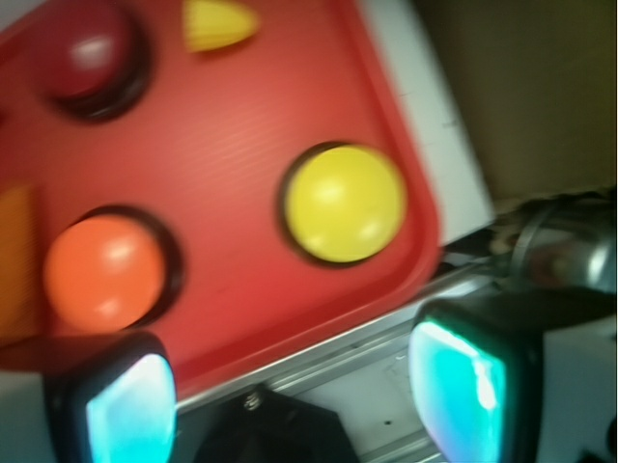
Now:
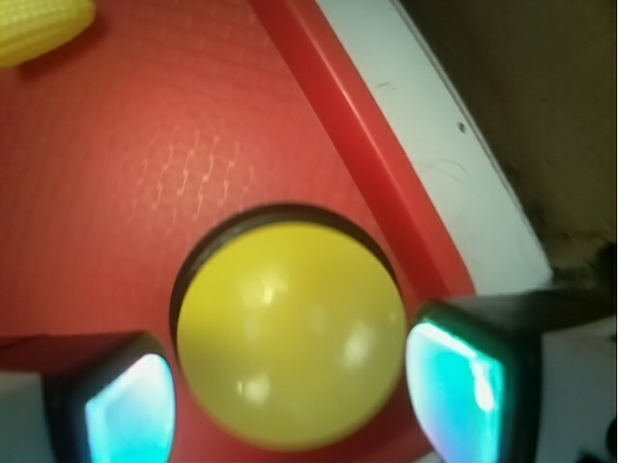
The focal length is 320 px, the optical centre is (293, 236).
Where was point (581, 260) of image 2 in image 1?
[506, 211]
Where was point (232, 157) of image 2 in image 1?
[320, 124]
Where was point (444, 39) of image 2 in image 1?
[448, 73]
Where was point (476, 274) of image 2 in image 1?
[444, 211]
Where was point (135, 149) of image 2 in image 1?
[268, 111]
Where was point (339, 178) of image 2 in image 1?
[376, 145]
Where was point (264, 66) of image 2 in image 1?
[344, 75]
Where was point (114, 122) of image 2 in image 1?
[258, 94]
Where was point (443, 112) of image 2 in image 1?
[440, 116]
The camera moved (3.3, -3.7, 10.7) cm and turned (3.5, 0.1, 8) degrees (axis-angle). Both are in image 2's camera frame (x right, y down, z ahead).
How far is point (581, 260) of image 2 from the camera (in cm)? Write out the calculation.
In image 1: (506, 211)
Lens distortion: too large to triangulate
Depth ≈ 12.8 cm
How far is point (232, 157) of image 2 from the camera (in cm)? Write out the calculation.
In image 1: (320, 124)
Lens distortion: small
Without the rotation = (320, 124) rotated by (-3.5, -0.1, -8) degrees = (305, 143)
Parallax in x = 305 - 232 = 73 px
Pixels from centre = 305 - 293 = 12 px
Depth = (focal length * move right - pixels from centre * move ahead) / parallax = (320 * 3.3 - 12 * 10.7) / 73 = (1056 - 128.4) / 73 = 927.6 / 73 = 12.7 cm
